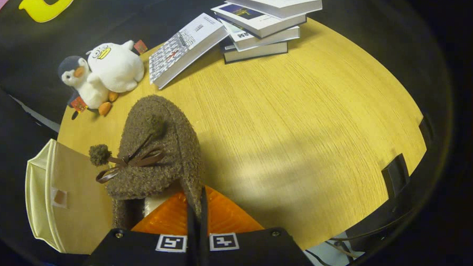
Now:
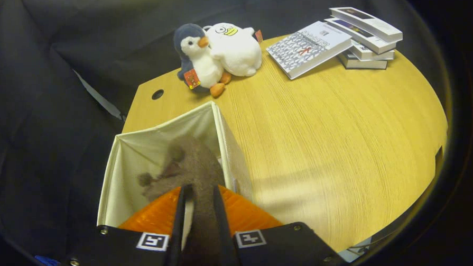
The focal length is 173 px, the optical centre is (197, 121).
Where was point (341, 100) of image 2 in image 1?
[205, 105]
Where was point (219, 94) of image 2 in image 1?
[107, 112]
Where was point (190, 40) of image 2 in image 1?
[67, 75]
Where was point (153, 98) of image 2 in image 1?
[72, 118]
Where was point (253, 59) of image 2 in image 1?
[128, 75]
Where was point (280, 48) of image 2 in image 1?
[157, 56]
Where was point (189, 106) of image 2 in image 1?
[90, 124]
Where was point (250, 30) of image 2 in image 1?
[129, 44]
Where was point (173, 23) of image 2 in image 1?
[78, 45]
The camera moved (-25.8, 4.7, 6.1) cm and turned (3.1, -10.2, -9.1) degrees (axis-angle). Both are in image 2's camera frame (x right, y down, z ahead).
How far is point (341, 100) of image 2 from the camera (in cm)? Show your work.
Match in image 1: (205, 105)
Lens distortion: too large to triangulate
Depth ≈ 30.6 cm
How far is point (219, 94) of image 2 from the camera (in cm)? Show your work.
Match in image 1: (107, 112)
Lens distortion: too large to triangulate
Depth ≈ 50.1 cm
